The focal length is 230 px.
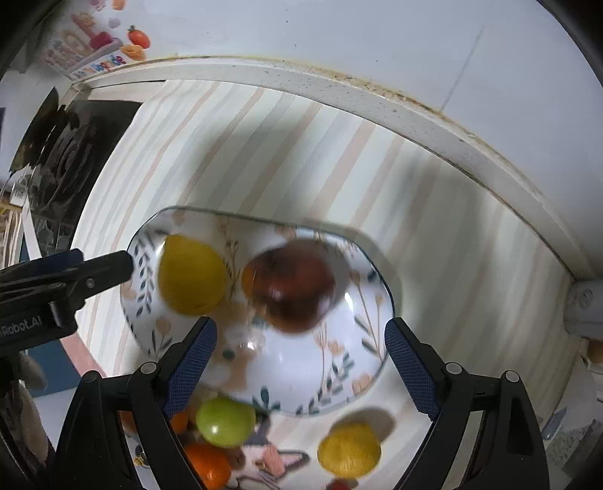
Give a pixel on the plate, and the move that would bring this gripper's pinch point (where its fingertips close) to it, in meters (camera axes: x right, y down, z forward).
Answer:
[324,372], offset (0.020, 0.065, 0.056)

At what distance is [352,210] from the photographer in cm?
20.9

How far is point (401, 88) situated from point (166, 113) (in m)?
0.317

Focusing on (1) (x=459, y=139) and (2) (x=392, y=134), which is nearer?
(1) (x=459, y=139)

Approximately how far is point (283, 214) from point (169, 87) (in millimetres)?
324

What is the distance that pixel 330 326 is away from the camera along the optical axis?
19.2 centimetres

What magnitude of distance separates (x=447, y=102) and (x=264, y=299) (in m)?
0.225

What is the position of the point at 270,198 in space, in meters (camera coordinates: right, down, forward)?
(-0.029, -0.056, 0.220)

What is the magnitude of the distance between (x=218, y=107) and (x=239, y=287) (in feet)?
0.759

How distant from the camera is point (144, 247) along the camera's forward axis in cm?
21.5

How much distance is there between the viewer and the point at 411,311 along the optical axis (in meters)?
0.191

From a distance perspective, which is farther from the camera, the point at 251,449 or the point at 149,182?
the point at 149,182

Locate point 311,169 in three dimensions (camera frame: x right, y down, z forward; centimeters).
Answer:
(1.2, -8.5, 21.8)

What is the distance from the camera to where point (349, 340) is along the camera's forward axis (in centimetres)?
18.6

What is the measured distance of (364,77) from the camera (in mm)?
171

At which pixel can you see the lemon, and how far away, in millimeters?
(192, 279), 158 millimeters

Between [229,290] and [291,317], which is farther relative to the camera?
[229,290]

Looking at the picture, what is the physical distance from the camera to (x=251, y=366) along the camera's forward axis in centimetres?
19.5

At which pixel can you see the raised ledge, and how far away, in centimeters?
(377, 101), 18.4 centimeters

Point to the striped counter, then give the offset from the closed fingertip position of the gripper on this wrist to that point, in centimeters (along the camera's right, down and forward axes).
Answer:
(433, 233), offset (12.6, -5.8, 6.7)

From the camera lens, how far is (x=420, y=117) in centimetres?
17.1
